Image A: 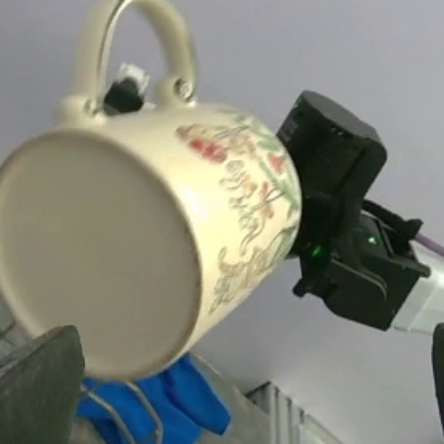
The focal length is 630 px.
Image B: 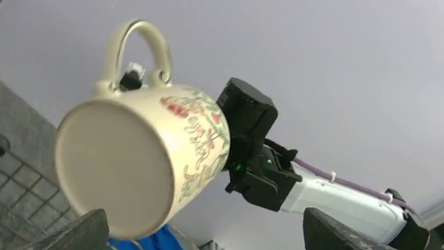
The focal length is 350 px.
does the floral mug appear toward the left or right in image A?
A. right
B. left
B. left
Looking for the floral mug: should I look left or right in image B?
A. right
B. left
B. left
